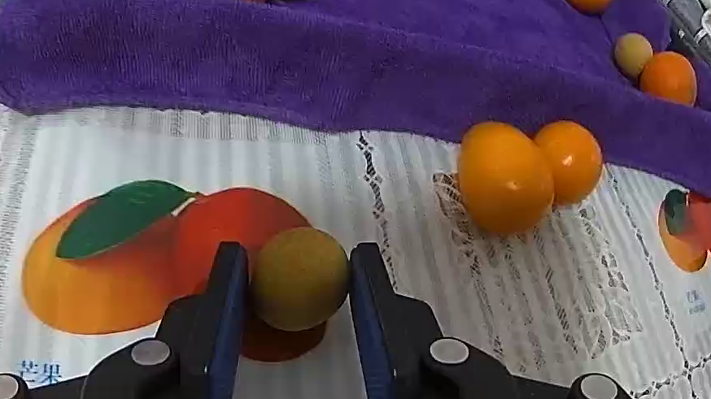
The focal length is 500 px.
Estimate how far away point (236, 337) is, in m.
0.09
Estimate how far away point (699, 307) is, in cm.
15.7
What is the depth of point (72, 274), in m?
0.12
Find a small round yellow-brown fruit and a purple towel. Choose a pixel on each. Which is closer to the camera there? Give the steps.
Small round yellow-brown fruit: at (303, 268), depth ≈ 11.0 cm
Purple towel: at (434, 22), depth ≈ 22.6 cm
Depths: 11.0 < 22.6
Closer to the camera: small round yellow-brown fruit
